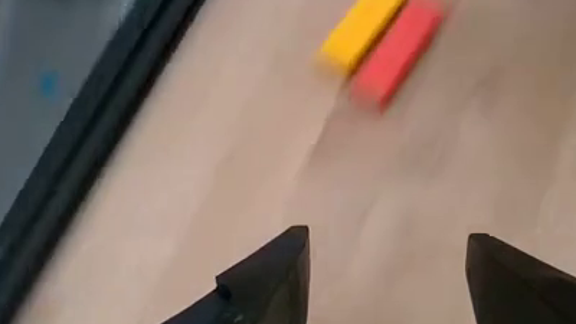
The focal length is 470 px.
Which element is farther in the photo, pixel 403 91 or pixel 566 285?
pixel 403 91

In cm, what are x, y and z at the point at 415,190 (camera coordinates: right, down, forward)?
(7.7, 1.7, 27.4)

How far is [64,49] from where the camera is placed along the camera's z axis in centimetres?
33.8

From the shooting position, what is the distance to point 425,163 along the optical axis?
278 millimetres

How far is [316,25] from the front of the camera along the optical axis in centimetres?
31.5

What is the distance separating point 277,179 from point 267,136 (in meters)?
0.029

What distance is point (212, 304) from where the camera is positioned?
0.238 feet

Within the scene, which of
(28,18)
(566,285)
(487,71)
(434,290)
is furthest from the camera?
(28,18)

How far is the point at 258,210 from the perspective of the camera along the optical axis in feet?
0.934

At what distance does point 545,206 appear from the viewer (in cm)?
26.0

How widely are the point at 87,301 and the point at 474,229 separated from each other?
0.229m

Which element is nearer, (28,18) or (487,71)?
(487,71)

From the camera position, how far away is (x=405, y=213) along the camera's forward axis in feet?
0.890

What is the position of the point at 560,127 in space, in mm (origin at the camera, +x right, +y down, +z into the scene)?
(171, -22, 272)

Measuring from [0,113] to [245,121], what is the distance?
161 mm

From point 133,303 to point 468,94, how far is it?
0.238 meters

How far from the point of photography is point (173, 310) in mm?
276

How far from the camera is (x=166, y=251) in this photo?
0.286 meters

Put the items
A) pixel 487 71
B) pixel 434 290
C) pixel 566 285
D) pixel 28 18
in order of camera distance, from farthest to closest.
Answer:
pixel 28 18 → pixel 487 71 → pixel 434 290 → pixel 566 285

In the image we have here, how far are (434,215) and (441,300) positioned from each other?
4.9 centimetres

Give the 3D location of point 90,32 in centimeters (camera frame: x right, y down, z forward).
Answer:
(-13.2, -8.7, 33.9)

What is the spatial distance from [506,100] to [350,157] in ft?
0.349
